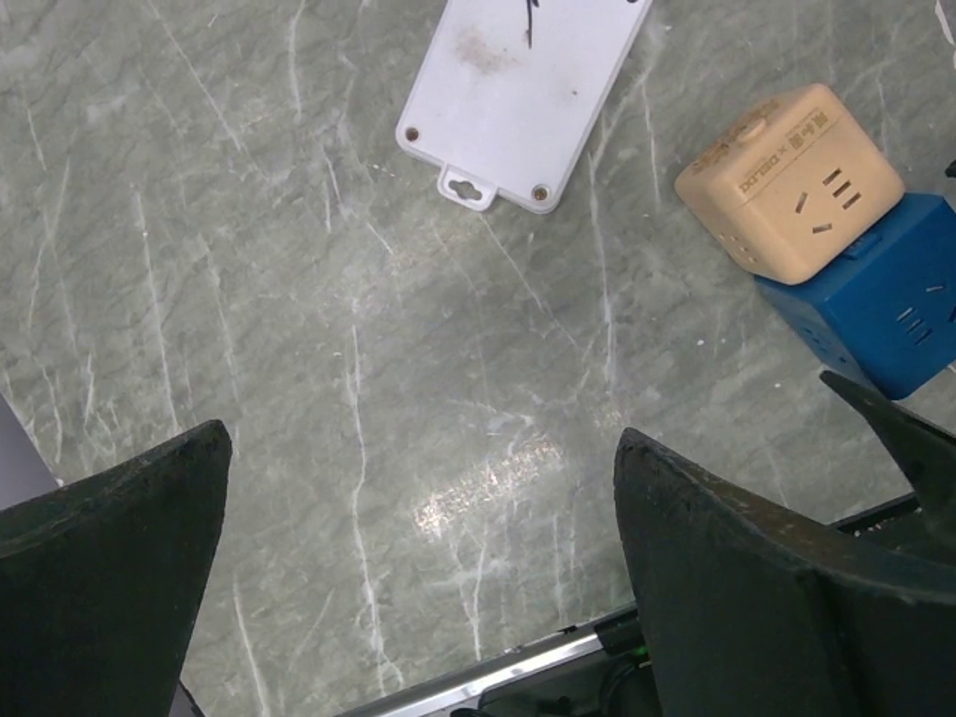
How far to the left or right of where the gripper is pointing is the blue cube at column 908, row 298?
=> Right: 183mm
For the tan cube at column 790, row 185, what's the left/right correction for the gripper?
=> Right: 136mm
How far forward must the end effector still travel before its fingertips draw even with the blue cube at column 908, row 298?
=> About 95mm
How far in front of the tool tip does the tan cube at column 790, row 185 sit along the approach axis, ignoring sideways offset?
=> About 128mm
